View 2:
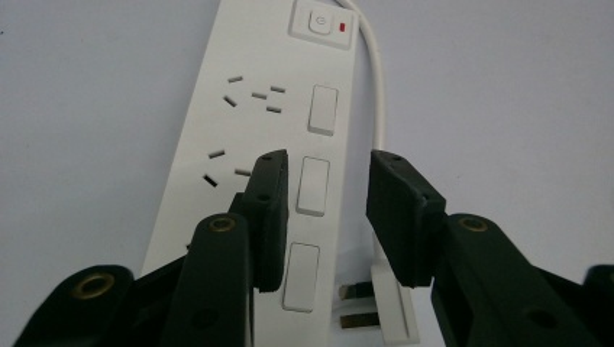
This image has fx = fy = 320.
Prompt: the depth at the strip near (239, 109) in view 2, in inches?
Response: Around 6.4 in

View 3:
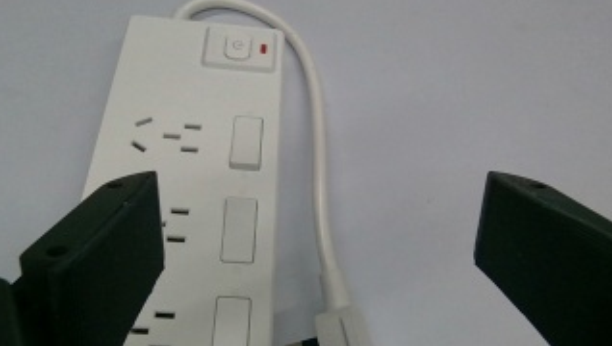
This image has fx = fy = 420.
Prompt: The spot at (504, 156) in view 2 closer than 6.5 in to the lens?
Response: No

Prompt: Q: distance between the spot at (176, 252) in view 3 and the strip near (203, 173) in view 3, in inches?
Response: Around 1.5 in

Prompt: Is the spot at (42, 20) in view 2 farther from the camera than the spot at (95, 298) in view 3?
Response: Yes

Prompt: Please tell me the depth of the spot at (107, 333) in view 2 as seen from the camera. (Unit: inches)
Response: Around 2.0 in

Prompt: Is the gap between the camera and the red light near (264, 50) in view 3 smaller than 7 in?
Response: No

